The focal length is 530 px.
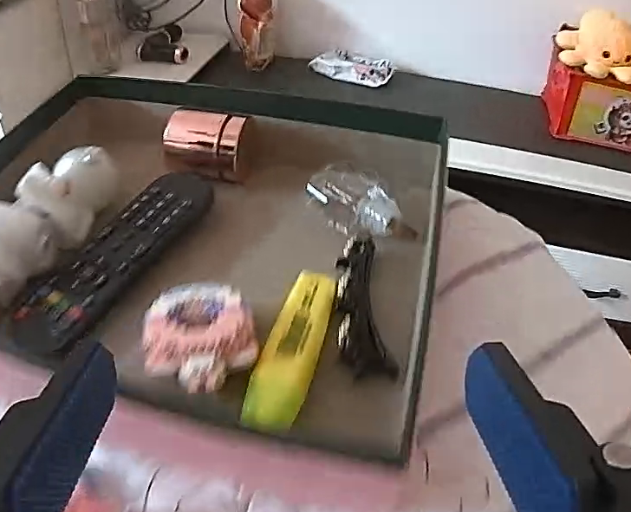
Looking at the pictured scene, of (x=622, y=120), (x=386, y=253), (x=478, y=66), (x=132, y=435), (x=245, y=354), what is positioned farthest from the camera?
(x=478, y=66)

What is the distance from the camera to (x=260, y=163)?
36.9 centimetres

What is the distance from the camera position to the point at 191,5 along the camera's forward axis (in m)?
1.215

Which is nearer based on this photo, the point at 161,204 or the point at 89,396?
the point at 89,396

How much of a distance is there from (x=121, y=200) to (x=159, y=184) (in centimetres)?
3.3

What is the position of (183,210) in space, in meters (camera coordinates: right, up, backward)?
(-0.078, 0.027, -0.308)

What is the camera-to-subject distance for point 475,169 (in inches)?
36.69

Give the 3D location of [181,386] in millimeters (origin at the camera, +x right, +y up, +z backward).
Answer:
(-59, -60, -231)

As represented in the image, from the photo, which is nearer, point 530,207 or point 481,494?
point 481,494

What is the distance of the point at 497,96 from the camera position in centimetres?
114.8

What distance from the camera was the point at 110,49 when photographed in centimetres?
107.5

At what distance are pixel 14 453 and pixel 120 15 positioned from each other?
139.9 centimetres

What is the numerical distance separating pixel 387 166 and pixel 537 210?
2.480 ft

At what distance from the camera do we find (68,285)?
266 mm

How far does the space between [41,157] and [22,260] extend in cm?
11.6

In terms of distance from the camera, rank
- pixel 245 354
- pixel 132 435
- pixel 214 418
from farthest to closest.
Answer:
pixel 245 354
pixel 132 435
pixel 214 418

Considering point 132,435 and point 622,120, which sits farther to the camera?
point 622,120

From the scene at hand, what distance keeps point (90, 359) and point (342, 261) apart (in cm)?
20.5

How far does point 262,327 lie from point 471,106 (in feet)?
3.202

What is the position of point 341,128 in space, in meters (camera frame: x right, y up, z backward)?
(0.017, 0.084, -0.347)

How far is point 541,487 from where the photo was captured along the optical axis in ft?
0.249

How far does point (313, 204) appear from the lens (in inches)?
13.32

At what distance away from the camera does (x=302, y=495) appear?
0.647 ft
